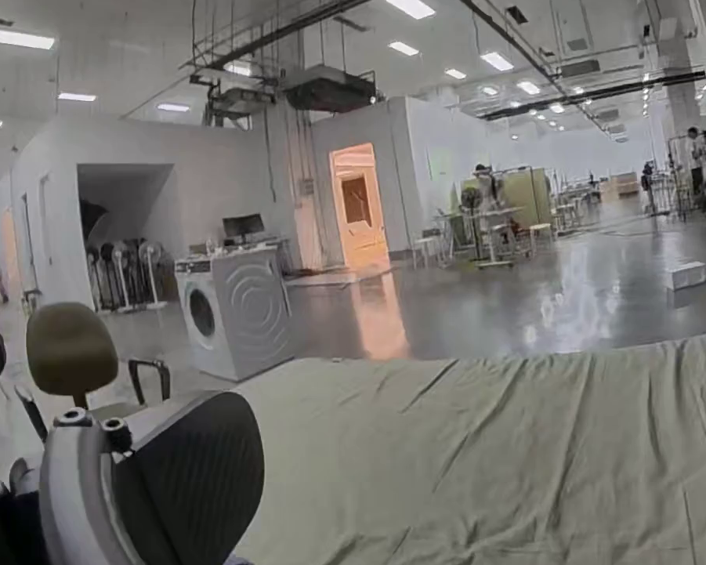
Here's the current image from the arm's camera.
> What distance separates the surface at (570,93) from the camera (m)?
It's 6.722 m away.
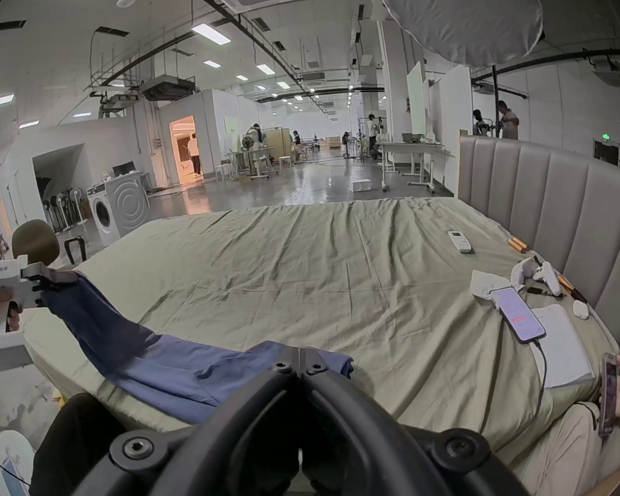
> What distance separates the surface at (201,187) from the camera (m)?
It's 5.839 m away.
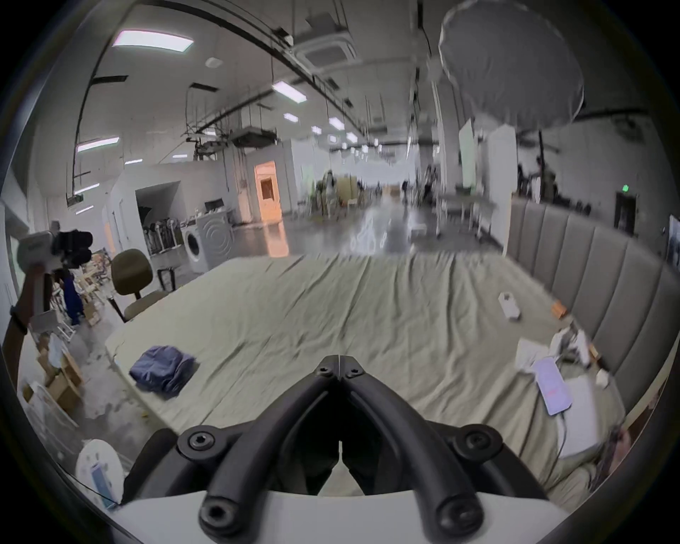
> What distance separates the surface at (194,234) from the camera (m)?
It's 2.318 m away.
